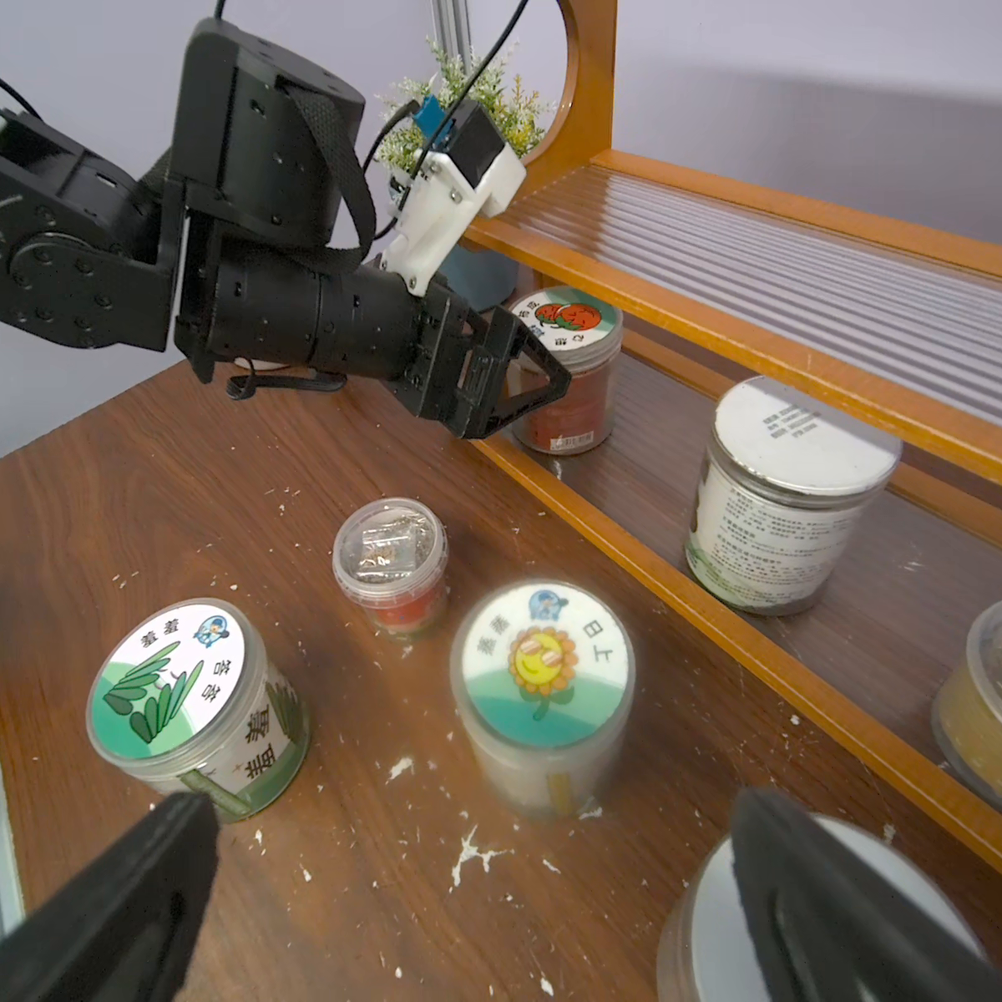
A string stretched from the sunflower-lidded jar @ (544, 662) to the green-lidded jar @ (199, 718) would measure 16.6 centimeters.
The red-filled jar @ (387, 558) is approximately 6.9 centimeters in width.
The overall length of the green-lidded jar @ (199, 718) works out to 11.8 centimeters.
